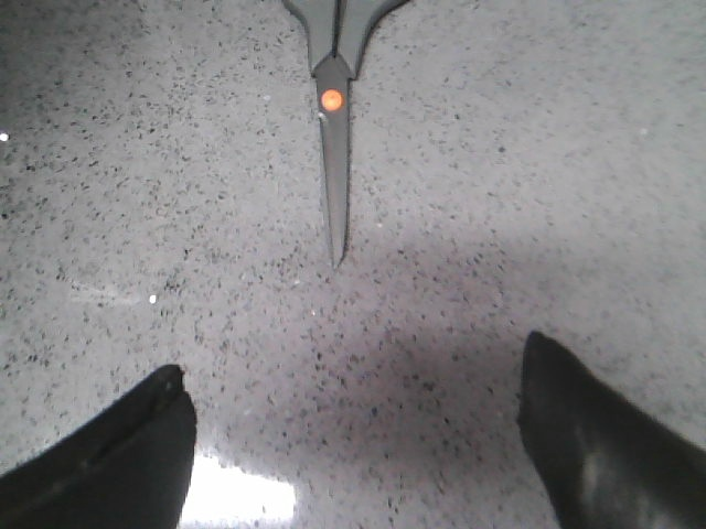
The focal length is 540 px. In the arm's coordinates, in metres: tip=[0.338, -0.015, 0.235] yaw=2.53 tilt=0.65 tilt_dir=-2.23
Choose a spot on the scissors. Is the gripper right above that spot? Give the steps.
Scissors: at (339, 27)
Where the gripper would land: (353, 407)
Offset right in the picture ≈ -0.003 m
Offset up in the picture ≈ 0.184 m
Picture right, in the arm's axes = (cos(yaw), sin(yaw)) = (cos(2.53), sin(2.53)) = (-0.819, 0.574)
Picture up, in the arm's axes = (-sin(yaw), cos(yaw)) = (-0.574, -0.819)
Move = offset right × picture right + offset up × picture up = -0.003 × (-0.819, 0.574) + 0.184 × (-0.574, -0.819) = (-0.103, -0.152) m
Goal = tip + move = (0.338, -0.015) + (-0.103, -0.152) = (0.235, -0.167) m
Length of the move = √((-0.103)² + (-0.152)²) = 0.184 m
Lined up (within 0.02 m)? 0.184 ≥ 0.02, so no
